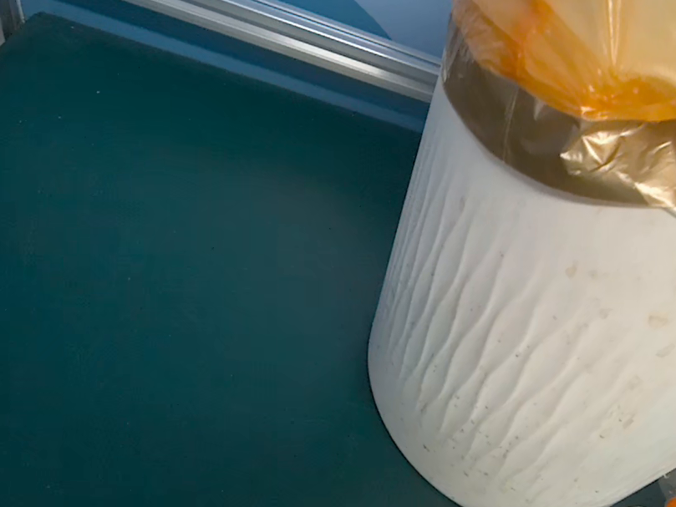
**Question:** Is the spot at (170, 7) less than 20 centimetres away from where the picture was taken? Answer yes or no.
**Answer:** no

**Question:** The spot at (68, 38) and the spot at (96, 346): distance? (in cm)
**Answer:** ~31.2 centimetres

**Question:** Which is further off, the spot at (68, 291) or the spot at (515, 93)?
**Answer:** the spot at (68, 291)

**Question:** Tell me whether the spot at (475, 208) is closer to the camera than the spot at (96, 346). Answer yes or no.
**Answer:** yes

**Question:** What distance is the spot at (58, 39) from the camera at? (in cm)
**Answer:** ~55.1 centimetres

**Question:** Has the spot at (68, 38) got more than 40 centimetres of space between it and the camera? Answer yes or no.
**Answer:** yes

